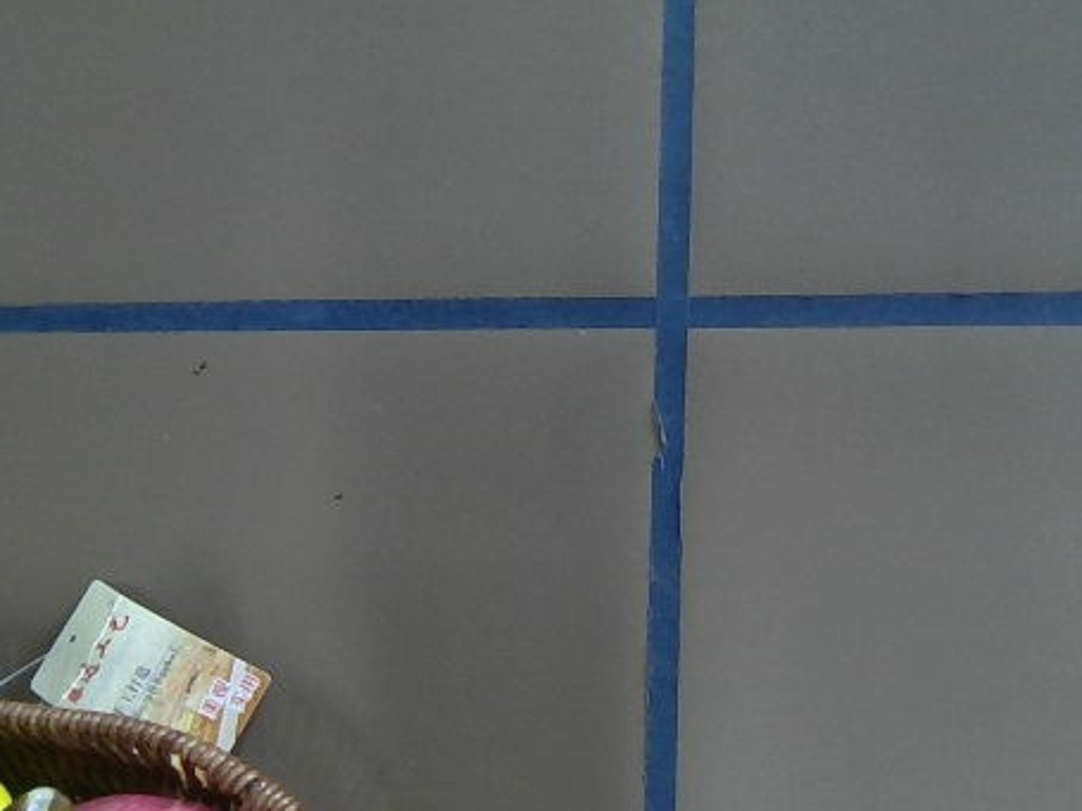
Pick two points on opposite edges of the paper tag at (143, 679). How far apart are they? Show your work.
Physical size ≈ 7.0 cm
Edges: (62, 635), (237, 731)
Size in the image = √((237 − 62)² + (731 − 635)²) = 200 px
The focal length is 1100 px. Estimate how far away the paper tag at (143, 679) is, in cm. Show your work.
Distance = focal length × physical size / size in the image = 1100 × 7.0 / 200 = 38.5 cm
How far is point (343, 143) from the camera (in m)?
0.36
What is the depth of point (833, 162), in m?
0.34
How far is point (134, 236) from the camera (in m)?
0.38
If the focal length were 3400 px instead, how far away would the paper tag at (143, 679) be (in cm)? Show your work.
Distance = focal length × physical size / size in the image = 3400 × 7.0 / 200 = 119.0 cm
